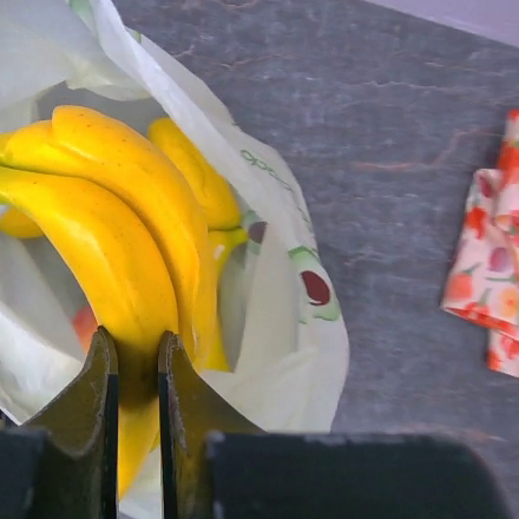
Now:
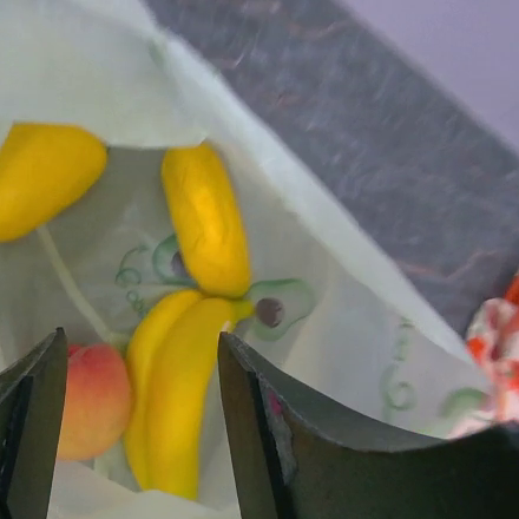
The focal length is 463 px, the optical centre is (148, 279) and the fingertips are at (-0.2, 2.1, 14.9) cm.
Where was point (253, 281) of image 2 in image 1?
[243, 212]
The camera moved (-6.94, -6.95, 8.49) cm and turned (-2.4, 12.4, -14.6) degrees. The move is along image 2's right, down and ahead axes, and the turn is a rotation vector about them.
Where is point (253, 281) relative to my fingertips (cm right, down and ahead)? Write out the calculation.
Same point in image 1: (243, 212)
Lens distortion: small
Without the rotation = (243, 212) rotated by (2.4, -12.4, 14.6) degrees = (159, 207)
Disparity in x = 159 - 253 = -94 px
Pixels from centre = 159 - 148 = 11 px
Depth = (focal length * move right - pixels from centre * move ahead) / disparity = (463 * (-6.94) - 11 * 8.49) / (-94) = (-3213.22 - 93.39) / (-94) = -3306.61 / (-94) = 35.2 cm
Right of the camera = (x - centre x) * depth / focal length = (253 - 148) * 35.2 / 463 = 8.0 cm
Down from the camera = (y - centre y) * depth / focal length = (281 - 279) * 35.2 / 463 = 0.2 cm
From the fingertips = (right, down, depth) - fingertips = (8.0, 0.2, 35.2) - (-0.2, 2.1, 14.9) = (8.2, -1.9, 20.3) cm
Would the fingertips close on that exact spot? no
